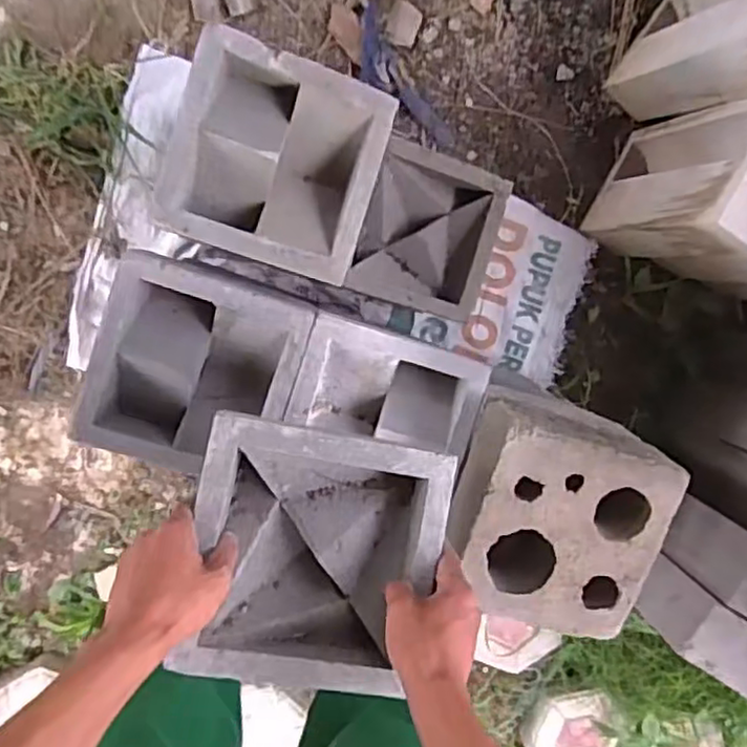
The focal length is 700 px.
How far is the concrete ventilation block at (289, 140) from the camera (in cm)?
70.7
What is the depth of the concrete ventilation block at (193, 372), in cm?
73.9
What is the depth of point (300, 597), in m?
0.538
